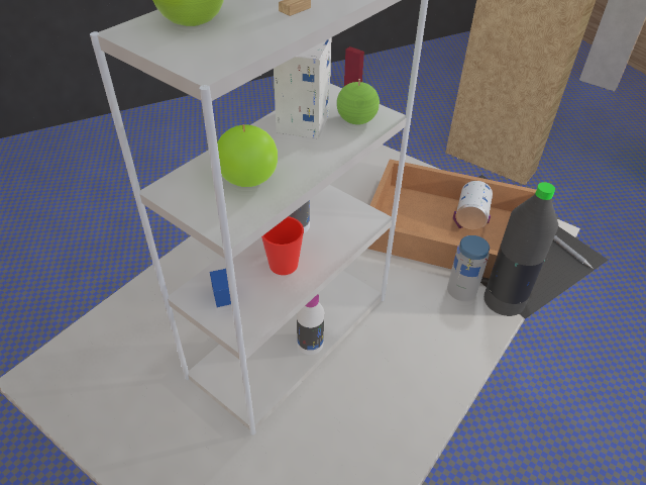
Say which is more distant from the camera: the bottle at pixel (522, 253) or the cup at pixel (287, 254). -> bottle
Out of the point at (248, 275) and the jar at pixel (468, 268), which one is the farther away? -> jar at pixel (468, 268)
Which of these is closer to the viewer: the point at (352, 281) or the box at pixel (304, 92)? -> box at pixel (304, 92)
I want to know how far the point at (235, 362) is from the camera. Measure in meters. -> 1.09
Which is further off, the point at (16, 211) or the point at (300, 261)? -> point at (16, 211)
